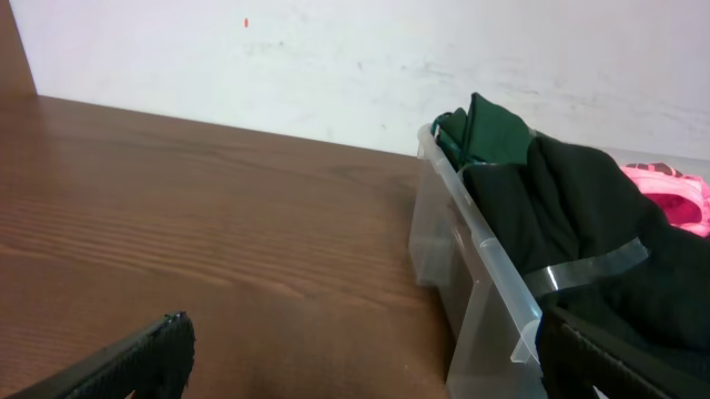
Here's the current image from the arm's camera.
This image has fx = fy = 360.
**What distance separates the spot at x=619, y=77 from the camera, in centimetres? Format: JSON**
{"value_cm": 54.3}

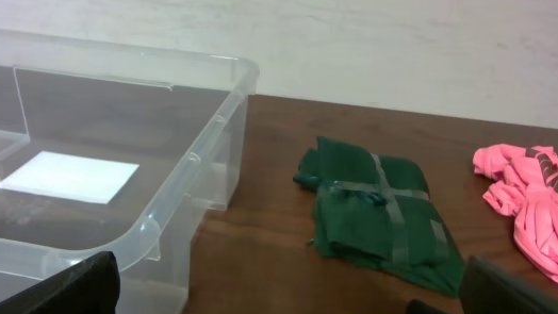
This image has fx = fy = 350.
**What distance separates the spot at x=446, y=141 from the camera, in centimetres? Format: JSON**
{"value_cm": 52.3}

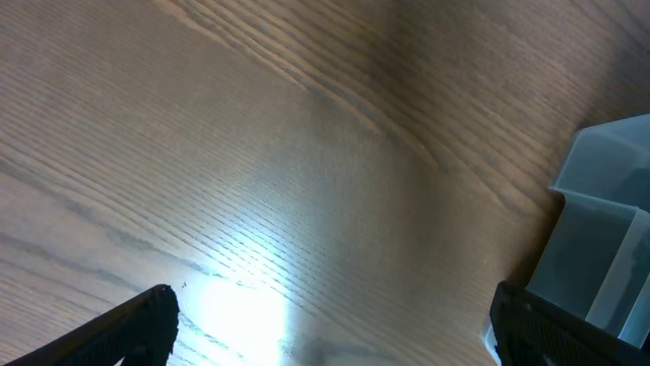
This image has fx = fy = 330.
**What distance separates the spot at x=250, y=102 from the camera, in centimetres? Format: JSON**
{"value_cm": 29.5}

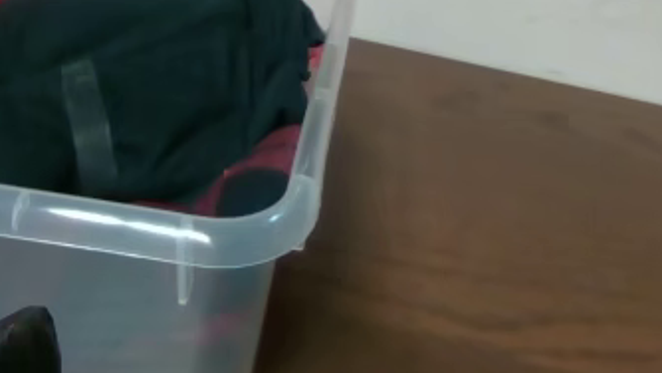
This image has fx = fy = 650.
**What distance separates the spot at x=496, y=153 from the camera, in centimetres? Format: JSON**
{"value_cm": 47.6}

